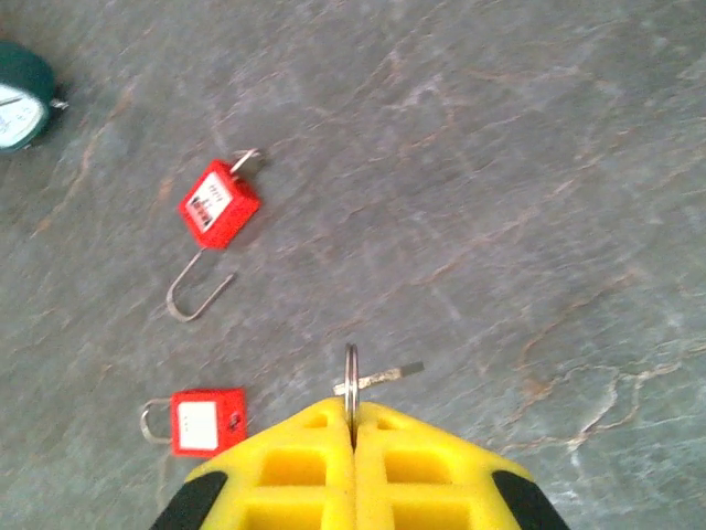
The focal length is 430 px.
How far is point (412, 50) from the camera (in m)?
0.242
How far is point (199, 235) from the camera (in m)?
0.278
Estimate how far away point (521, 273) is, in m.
0.206
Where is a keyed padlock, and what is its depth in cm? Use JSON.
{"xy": [210, 416], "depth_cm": 26.0}
